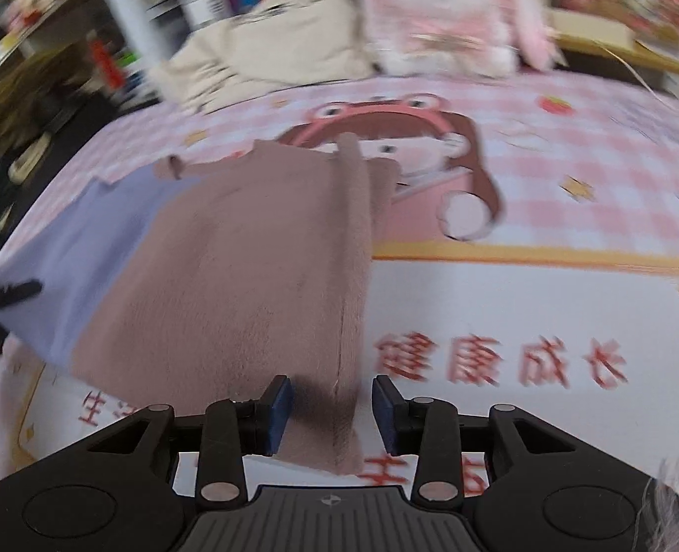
| real distance the point at (205, 141) to the mat seen at (499, 362) | 376 millimeters. |
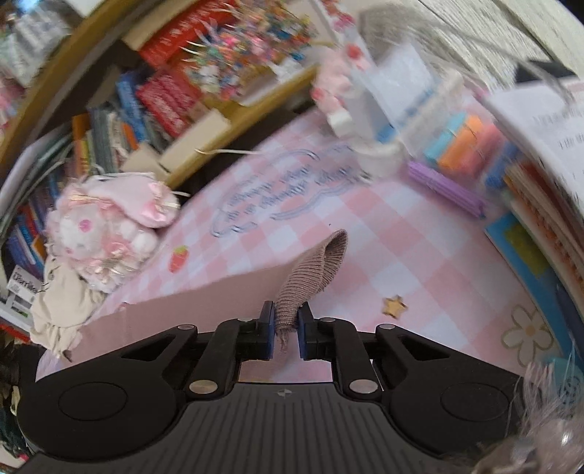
| real distance the ribbed cuff seen at (310, 274) to the bed seen at (383, 237) | 80 millimeters. |
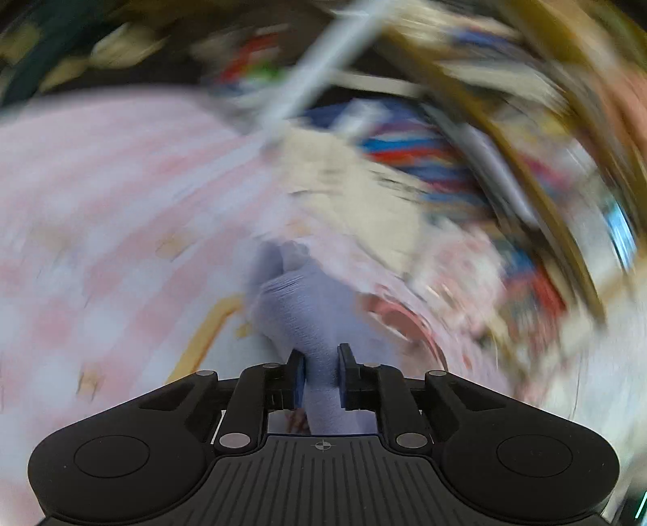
| real distance the pink checked mat seen at (101, 202) to the point at (321, 152) | 366 millimeters. |
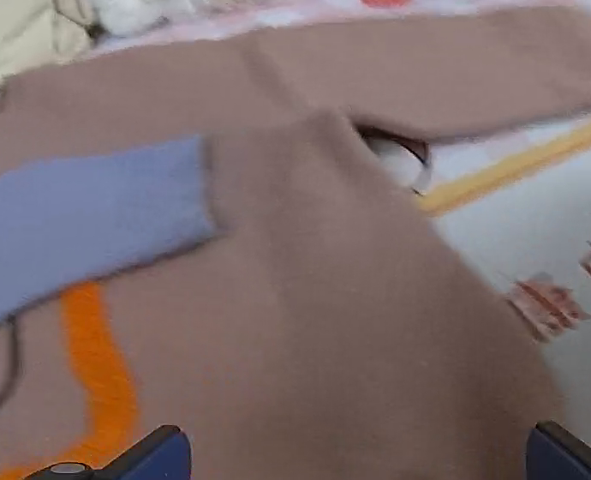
| real distance the point at (429, 459) to the point at (173, 194) | 158 millimeters. |
